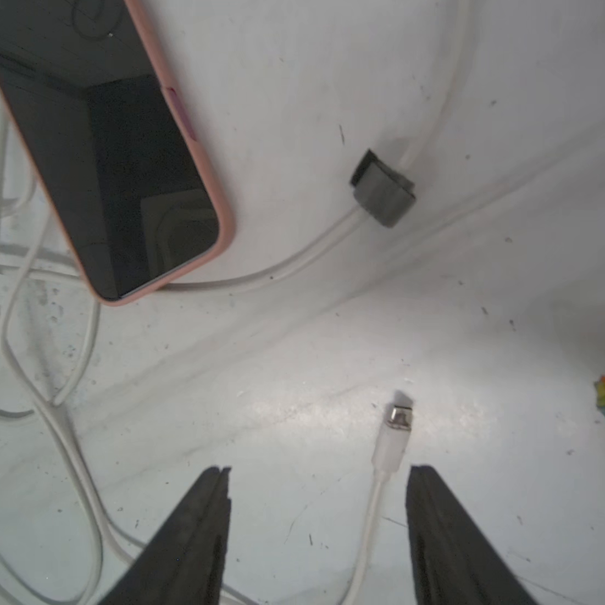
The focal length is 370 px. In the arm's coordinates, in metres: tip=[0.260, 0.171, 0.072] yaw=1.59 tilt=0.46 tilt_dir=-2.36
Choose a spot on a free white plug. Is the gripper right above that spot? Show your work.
Free white plug: pixel (394, 437)
Spot straight below the gripper: (367, 392)
Error right in the image ≈ 0.011 m
Error up in the image ≈ -0.015 m
Image right, in the arm's axes = (cos(yaw), sin(yaw)) = (cos(1.59), sin(1.59)) = (-0.019, 1.000)
Image up, in the arm's axes = (-sin(yaw), cos(yaw)) = (-1.000, -0.019)
Move = error right × image right + error up × image up = 0.011 × (-0.019, 1.000) + (-0.015) × (-1.000, -0.019) = (0.015, 0.011) m
New position = tip + move = (0.260, 0.171) + (0.015, 0.011) = (0.275, 0.182) m
Distance to move = √(0.015² + 0.011²) = 0.019 m
Lined up (within 0.02 m)? 0.019 < 0.02, so yes
